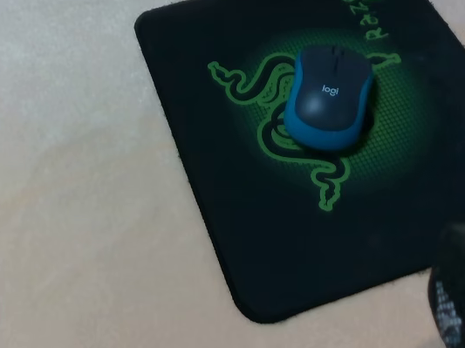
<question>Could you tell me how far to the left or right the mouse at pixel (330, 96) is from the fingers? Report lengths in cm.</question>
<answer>9 centimetres right, roughly.</answer>
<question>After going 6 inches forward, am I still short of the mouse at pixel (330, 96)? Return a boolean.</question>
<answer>True</answer>
